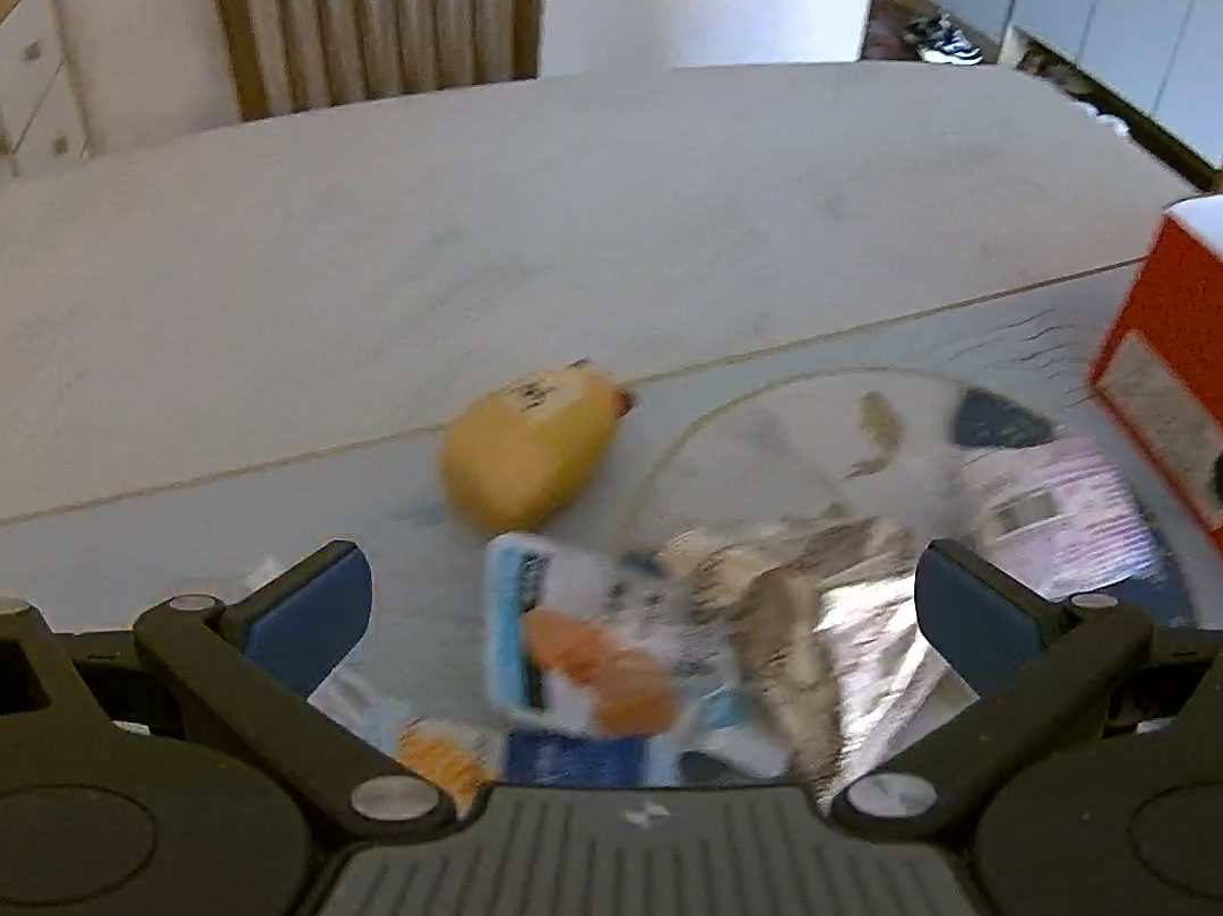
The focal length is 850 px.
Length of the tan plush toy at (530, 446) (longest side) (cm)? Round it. 8 cm end to end.
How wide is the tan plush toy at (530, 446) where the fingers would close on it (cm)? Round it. 5 cm
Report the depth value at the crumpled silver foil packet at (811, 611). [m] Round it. The depth is 0.25 m.
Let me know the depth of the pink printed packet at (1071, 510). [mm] Its depth is about 281 mm.
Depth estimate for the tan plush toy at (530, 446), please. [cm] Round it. Roughly 29 cm from the viewpoint.
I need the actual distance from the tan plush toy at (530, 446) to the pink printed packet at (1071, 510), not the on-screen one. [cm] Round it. approx 20 cm
